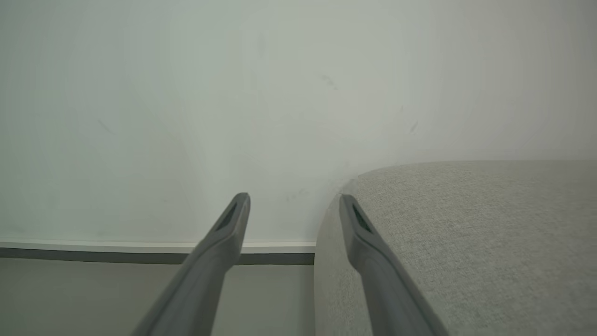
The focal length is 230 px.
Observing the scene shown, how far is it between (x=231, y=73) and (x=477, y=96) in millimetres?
434

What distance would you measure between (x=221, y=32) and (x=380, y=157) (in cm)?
35.5

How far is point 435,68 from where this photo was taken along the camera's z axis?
0.365m

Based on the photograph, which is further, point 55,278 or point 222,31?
point 55,278

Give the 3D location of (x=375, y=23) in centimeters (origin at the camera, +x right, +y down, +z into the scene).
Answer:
(12.4, -25.3, 33.7)

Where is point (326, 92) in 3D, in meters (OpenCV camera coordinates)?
(0.055, -0.165, 0.390)

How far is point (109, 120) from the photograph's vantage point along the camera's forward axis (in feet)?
1.375

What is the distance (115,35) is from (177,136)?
18.2 cm

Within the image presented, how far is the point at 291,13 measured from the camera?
0.335m

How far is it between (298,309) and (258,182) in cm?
28.8

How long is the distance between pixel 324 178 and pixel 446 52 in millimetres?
299

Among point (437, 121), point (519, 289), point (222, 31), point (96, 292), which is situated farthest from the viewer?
point (96, 292)

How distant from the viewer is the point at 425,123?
412 mm

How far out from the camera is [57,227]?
0.555 m

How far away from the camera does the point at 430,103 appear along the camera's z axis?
1.290 ft

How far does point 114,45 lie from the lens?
1.173 ft

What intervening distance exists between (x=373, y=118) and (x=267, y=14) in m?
0.242

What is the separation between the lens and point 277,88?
15.28 inches

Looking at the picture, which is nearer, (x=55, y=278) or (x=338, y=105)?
(x=338, y=105)

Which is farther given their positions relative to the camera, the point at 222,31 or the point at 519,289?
the point at 222,31

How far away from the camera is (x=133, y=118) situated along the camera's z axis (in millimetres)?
417

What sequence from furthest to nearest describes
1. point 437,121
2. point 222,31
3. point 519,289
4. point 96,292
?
point 96,292
point 437,121
point 222,31
point 519,289

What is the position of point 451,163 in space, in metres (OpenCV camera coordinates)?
(0.201, -0.031, 0.282)
